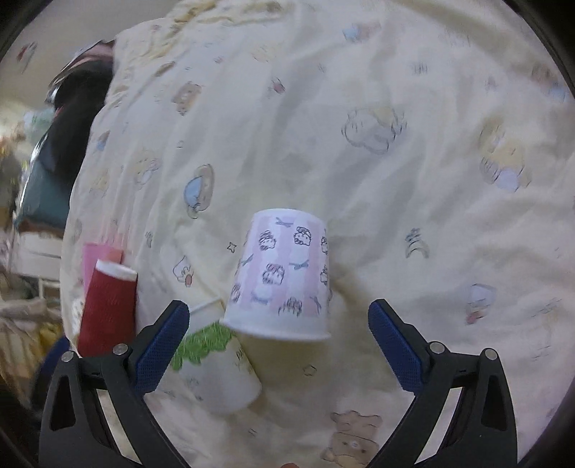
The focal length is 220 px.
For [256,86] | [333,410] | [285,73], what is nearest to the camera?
[333,410]

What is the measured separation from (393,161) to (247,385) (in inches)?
7.69

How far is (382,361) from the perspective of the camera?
0.128m

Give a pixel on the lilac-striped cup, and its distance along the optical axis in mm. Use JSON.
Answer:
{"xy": [284, 277], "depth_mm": 114}

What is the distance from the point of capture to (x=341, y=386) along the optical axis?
0.448 ft

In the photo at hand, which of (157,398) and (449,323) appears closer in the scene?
(449,323)

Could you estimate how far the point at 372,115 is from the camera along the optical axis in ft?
0.481

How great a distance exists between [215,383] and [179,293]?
11.0cm

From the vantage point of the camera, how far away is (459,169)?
11.5cm

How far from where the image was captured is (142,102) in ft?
1.073

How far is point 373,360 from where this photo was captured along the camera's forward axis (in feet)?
0.430

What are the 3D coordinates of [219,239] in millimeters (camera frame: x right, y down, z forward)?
(-54, 0, 198)

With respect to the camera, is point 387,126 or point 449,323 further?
point 387,126

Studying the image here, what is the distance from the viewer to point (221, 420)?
6.53 inches

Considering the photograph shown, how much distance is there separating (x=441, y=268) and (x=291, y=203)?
0.122m

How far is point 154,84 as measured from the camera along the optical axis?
336mm

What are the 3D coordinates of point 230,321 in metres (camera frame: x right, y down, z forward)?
(-0.026, 0.045, 0.113)

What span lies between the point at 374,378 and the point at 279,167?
18.2 cm
